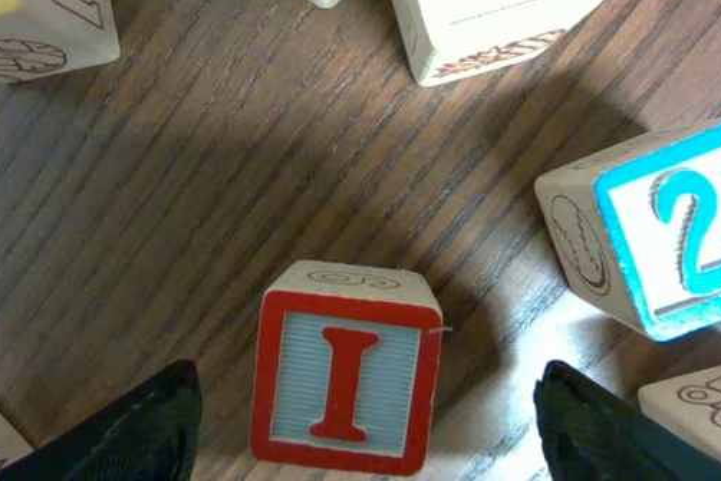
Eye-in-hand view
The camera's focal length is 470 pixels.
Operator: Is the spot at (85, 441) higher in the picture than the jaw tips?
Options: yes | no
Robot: no
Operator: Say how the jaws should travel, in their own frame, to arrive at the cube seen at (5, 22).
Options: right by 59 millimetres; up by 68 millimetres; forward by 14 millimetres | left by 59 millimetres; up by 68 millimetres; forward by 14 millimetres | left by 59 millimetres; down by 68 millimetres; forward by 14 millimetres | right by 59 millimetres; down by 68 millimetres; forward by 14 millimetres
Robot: left by 59 millimetres; up by 68 millimetres; forward by 14 millimetres
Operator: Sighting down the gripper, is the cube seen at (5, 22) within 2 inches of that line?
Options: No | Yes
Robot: No
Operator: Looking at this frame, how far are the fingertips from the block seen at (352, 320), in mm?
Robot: 26 millimetres.
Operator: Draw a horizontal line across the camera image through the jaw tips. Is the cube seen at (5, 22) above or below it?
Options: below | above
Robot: above
